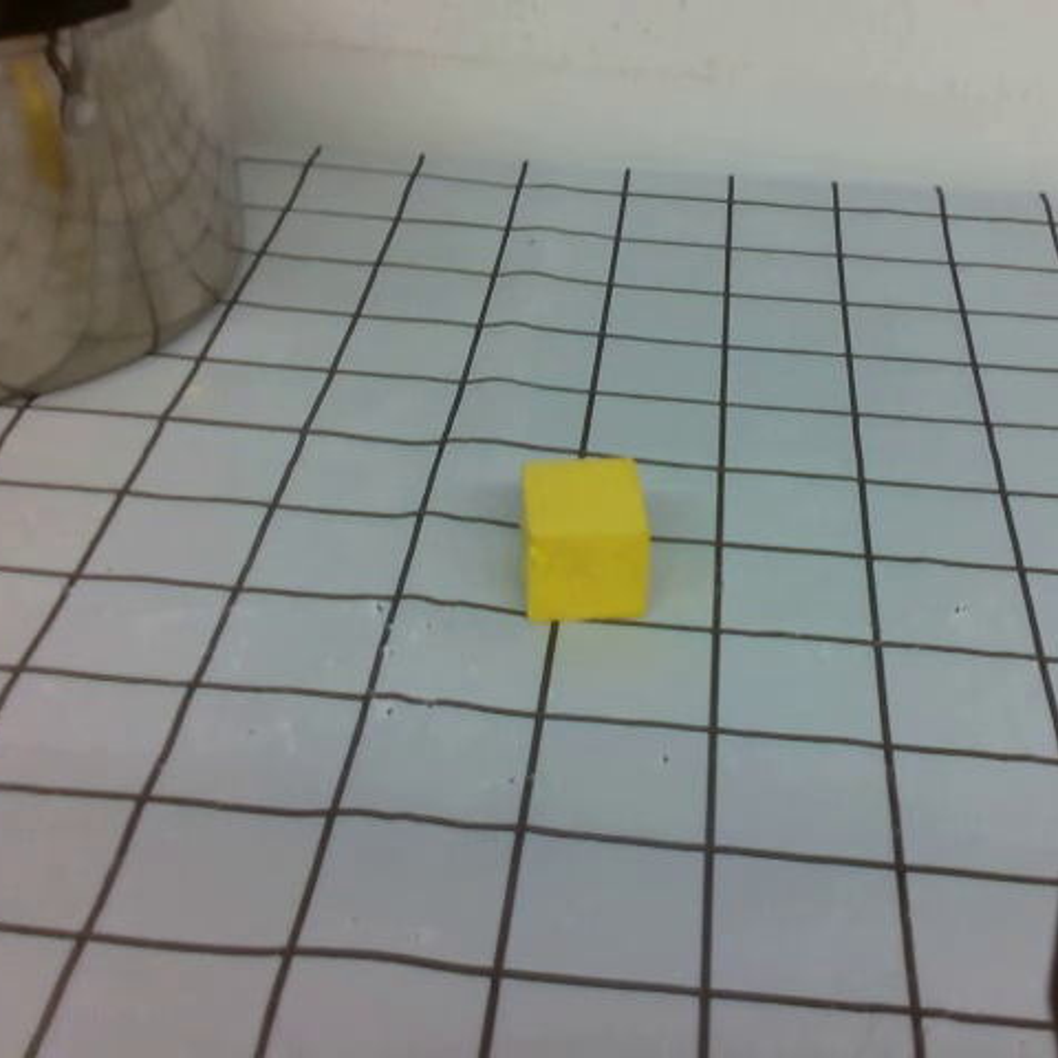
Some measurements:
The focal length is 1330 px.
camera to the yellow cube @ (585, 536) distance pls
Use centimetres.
39.5 cm

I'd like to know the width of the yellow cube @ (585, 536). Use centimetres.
3.7 cm

